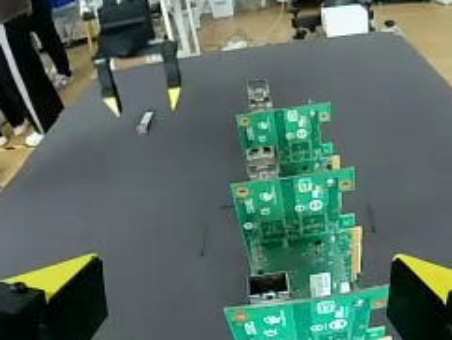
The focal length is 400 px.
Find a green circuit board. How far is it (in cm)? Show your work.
Location: (282, 144)
Opposite edges: (242, 146), (321, 137)
Span in the image = sqrt((321 - 242)^2 + (146 - 137)^2) = 80 px
True span: about 5.7 cm
Distance from the camera = focal length * true span / span in the image = 400 * 5.7 / 80 = 28.5 cm
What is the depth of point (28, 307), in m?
0.061
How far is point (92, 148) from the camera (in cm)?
56.3
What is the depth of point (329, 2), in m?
2.307
